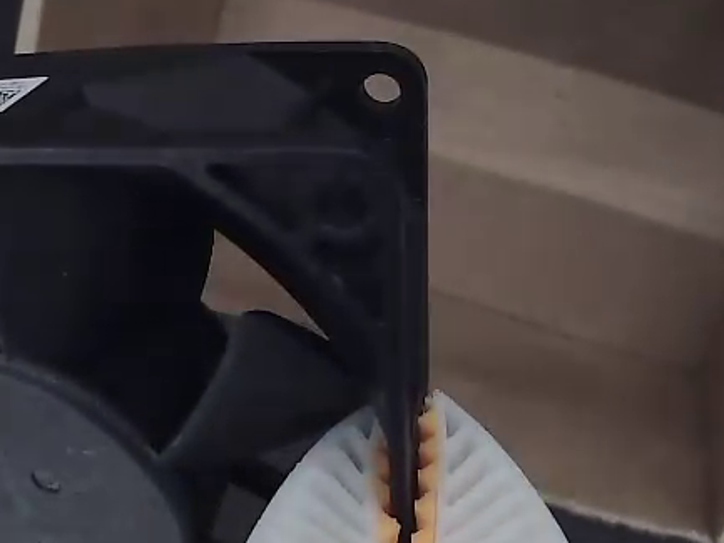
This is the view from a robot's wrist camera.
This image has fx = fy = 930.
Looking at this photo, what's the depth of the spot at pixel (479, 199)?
roughly 10.0 in

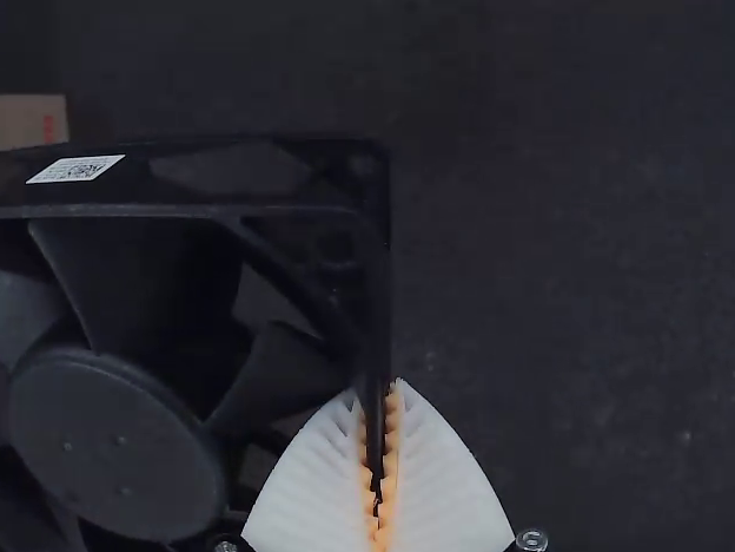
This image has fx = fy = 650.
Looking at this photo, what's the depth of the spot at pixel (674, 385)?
roughly 9.8 in

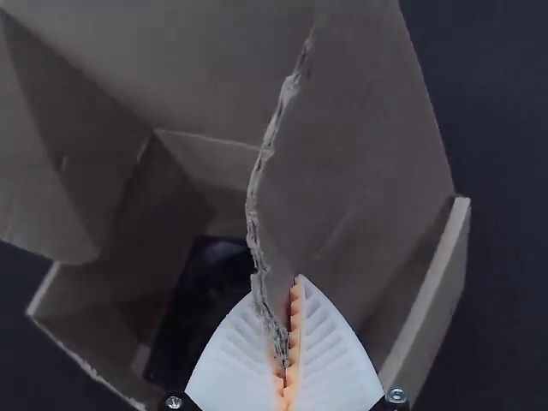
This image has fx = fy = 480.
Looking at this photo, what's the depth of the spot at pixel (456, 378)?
roughly 8.7 in

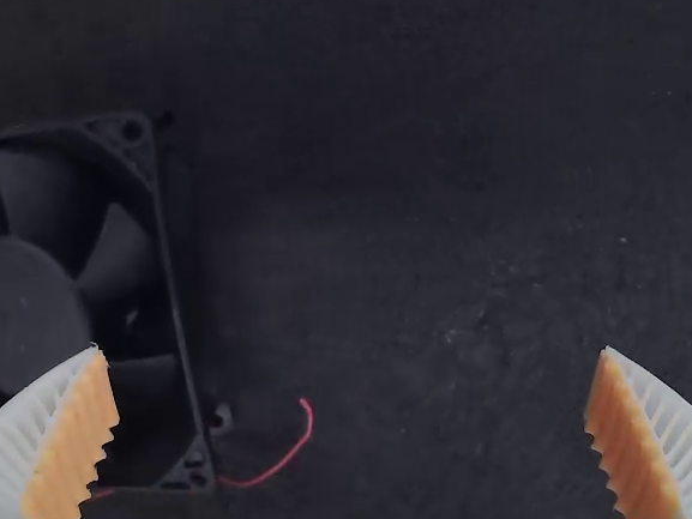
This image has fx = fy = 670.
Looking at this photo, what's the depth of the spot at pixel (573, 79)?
roughly 6.1 in

